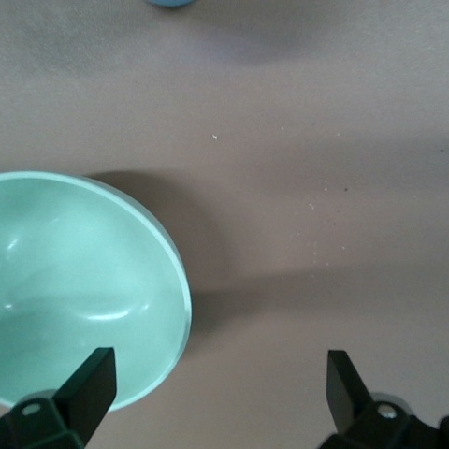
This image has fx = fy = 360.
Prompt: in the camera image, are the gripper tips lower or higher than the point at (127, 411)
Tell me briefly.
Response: The gripper tips are higher in the camera image.

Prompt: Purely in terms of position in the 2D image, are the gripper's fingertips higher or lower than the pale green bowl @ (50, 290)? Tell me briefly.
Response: The gripper's fingertips are lower in the 2D image.

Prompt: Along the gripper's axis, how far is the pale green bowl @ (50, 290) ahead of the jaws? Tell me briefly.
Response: It's 2.6 in.

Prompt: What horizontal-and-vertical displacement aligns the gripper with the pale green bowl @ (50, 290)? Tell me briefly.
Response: 4.5 in left and 0.5 in up should do it.

